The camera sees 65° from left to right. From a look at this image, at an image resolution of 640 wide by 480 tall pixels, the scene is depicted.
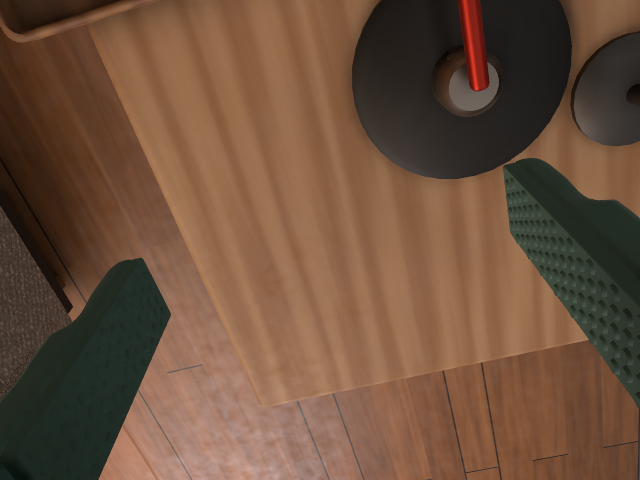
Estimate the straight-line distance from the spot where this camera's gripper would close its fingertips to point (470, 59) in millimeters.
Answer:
326

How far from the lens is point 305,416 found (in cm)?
181.2

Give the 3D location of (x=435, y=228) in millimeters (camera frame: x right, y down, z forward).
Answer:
(132, -13, 572)

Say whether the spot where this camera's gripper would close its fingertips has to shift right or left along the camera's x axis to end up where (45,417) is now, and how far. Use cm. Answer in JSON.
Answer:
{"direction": "left", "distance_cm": 5.3}

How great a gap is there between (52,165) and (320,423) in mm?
1228

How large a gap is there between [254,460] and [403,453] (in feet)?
1.86

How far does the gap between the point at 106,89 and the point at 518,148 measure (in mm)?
1109

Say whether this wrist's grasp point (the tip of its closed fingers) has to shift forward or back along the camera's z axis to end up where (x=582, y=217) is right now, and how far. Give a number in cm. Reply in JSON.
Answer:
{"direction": "back", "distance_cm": 4.6}

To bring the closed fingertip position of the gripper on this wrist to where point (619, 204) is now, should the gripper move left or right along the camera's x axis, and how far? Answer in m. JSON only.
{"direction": "right", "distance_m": 0.060}

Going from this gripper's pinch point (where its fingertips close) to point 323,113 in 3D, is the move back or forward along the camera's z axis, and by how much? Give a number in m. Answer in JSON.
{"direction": "forward", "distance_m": 0.365}

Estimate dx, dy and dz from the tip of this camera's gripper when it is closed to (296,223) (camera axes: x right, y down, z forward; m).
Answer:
(-0.028, -0.020, 0.422)

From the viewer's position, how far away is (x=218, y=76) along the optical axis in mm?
494

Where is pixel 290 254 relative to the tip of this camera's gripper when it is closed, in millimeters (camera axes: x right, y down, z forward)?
(-36, 15, 441)

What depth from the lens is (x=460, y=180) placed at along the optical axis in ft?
1.79

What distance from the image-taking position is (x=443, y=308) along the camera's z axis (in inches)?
24.52

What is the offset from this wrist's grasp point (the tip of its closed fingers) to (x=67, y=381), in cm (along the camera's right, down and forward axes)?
(-5.3, 2.8, -4.2)

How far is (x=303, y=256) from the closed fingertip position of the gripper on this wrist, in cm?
44.3

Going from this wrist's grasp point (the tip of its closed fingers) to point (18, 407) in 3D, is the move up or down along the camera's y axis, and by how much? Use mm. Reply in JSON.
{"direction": "down", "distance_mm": 31}

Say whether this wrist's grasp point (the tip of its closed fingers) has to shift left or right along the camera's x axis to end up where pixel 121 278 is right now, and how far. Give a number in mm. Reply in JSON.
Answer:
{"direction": "left", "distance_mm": 56}

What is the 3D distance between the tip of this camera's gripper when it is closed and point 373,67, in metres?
0.37
